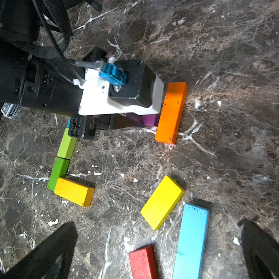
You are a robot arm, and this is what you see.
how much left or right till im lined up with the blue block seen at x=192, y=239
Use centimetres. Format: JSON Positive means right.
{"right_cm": 4.1}
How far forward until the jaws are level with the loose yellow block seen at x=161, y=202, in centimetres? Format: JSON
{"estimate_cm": 9.4}
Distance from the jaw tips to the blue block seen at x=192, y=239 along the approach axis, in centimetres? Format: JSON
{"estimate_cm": 5.6}
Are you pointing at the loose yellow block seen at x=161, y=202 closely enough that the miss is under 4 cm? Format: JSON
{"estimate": false}
